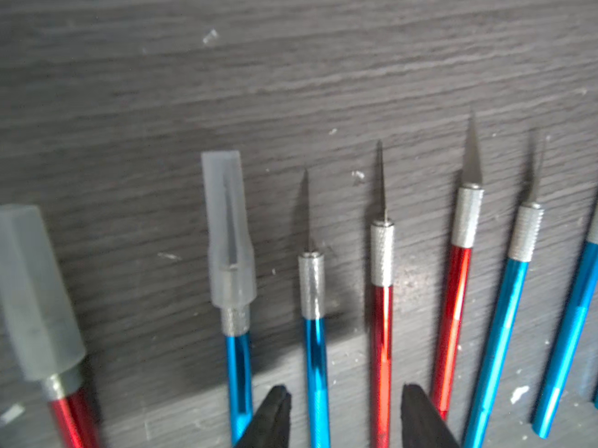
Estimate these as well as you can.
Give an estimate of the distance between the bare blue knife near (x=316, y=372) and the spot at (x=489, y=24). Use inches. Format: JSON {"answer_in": 4.7}
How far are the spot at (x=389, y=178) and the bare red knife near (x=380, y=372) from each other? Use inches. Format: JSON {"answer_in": 2.6}
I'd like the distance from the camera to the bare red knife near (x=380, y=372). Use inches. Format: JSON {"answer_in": 4.3}
